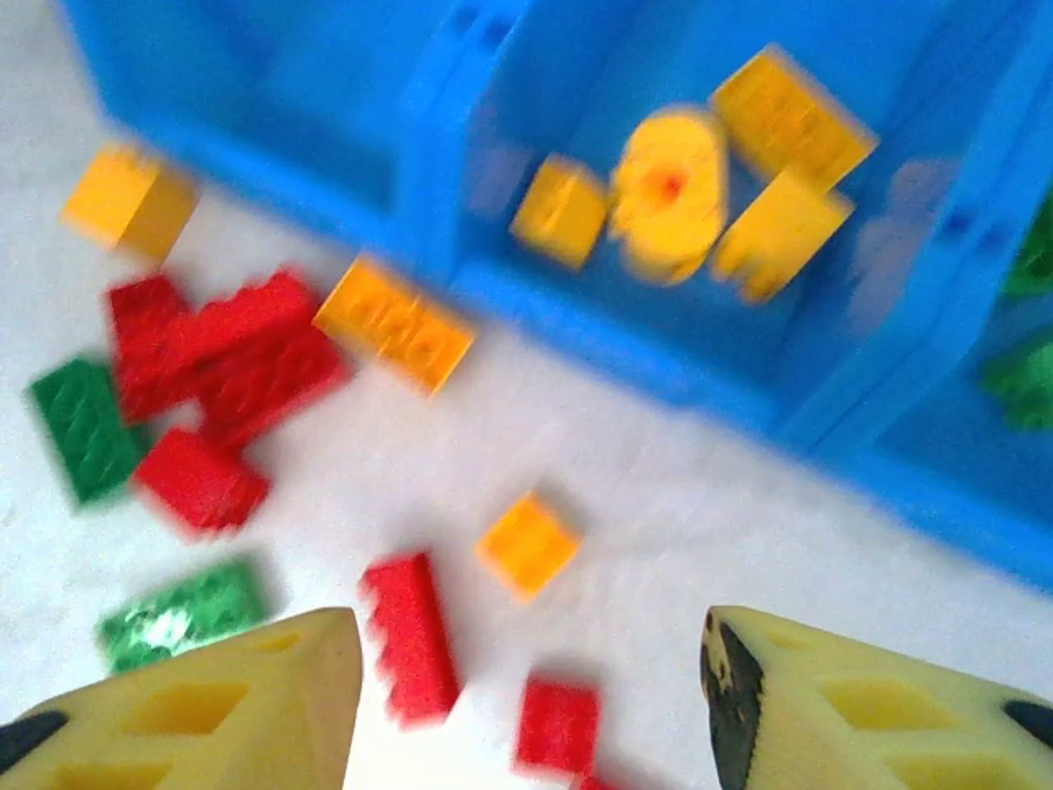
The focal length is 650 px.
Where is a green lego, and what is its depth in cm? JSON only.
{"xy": [101, 451], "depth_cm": 28.1}
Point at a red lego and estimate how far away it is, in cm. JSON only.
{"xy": [407, 616], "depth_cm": 25.3}
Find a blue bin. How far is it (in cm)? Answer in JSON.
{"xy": [951, 89], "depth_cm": 22.0}
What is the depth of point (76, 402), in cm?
28.7
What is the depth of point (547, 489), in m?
0.285
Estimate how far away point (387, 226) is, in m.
0.244
